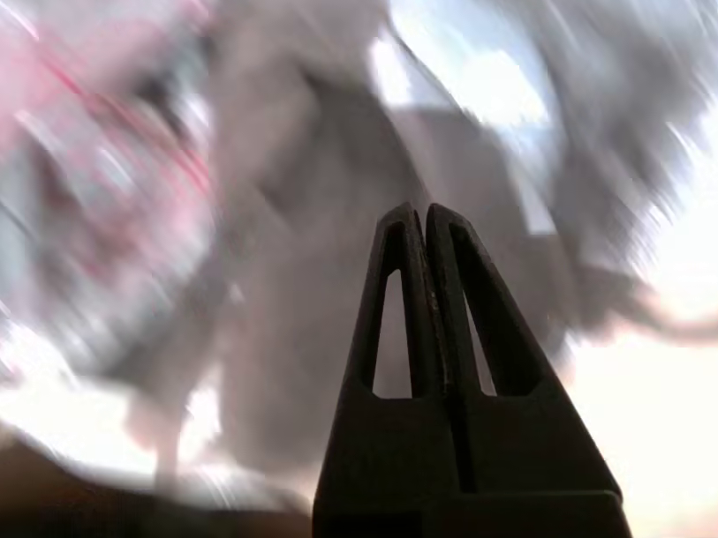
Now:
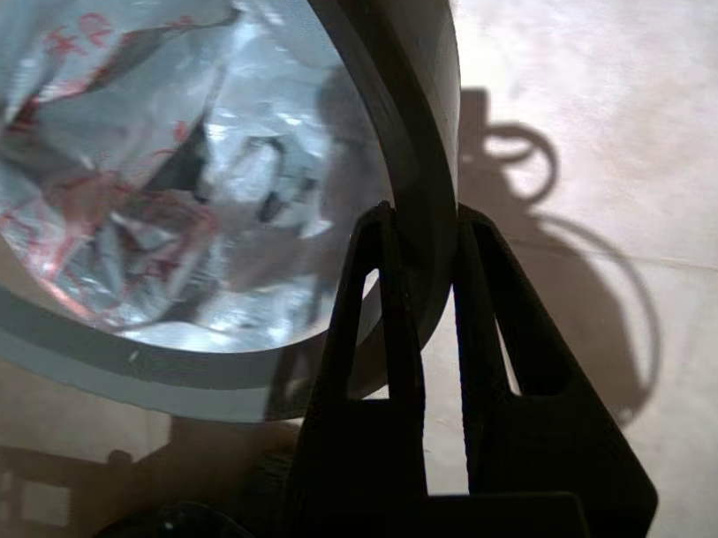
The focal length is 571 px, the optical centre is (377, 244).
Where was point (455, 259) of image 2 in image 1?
on the gripper
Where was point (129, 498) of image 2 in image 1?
out of view
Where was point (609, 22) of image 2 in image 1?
out of view
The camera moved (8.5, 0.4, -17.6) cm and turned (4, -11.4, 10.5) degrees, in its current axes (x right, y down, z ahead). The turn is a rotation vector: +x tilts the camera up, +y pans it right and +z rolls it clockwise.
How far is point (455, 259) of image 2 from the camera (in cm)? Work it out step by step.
In image 1: it moves with the camera, so can't triangulate
Depth ≈ 11.3 cm
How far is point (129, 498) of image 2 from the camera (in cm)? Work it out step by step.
In image 1: out of view, so can't triangulate
Depth ≈ 75.6 cm
